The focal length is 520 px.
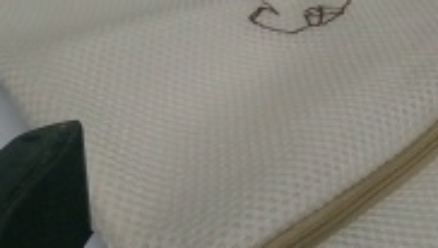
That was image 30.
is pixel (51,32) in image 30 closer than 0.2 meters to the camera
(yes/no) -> no
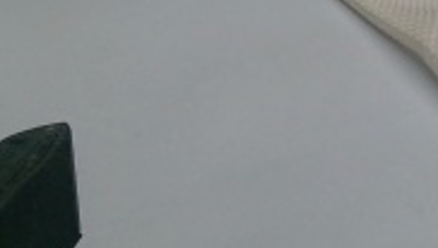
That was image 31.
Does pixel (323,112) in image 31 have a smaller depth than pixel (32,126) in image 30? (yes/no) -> no
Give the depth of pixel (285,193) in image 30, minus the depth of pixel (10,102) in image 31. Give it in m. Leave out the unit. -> -0.088
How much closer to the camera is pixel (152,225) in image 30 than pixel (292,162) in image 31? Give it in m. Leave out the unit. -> 0.045
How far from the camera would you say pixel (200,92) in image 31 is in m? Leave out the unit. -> 0.266
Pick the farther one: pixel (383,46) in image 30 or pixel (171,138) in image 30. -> pixel (383,46) in image 30
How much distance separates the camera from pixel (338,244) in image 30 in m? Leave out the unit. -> 0.176
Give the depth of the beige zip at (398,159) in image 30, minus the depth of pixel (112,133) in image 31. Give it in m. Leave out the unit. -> -0.052
